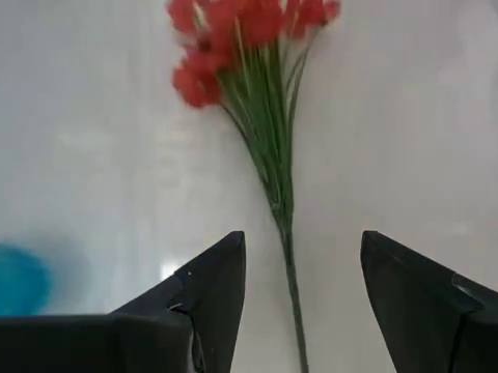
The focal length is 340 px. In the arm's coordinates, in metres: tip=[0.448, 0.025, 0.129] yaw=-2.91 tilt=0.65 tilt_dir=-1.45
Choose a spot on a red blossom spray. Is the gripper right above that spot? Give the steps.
Red blossom spray: pixel (249, 62)
Where the gripper would land: (273, 271)
Gap right in the picture ≈ -0.019 m
Gap up in the picture ≈ 0.138 m
Picture right, in the arm's axes = (cos(yaw), sin(yaw)) = (cos(-2.91), sin(-2.91)) = (-0.973, -0.230)
Picture up, in the arm's axes = (-sin(yaw), cos(yaw)) = (0.230, -0.973)
Move = gap right × picture right + gap up × picture up = -0.019 × (-0.973, -0.230) + 0.138 × (0.230, -0.973) = (0.050, -0.130) m
New position = tip + move = (0.448, 0.025) + (0.050, -0.130) = (0.498, -0.105) m
Distance to move = √(0.050² + (-0.130)²) = 0.139 m
Lined up (within 0.02 m)? 0.139 ≥ 0.02, so no
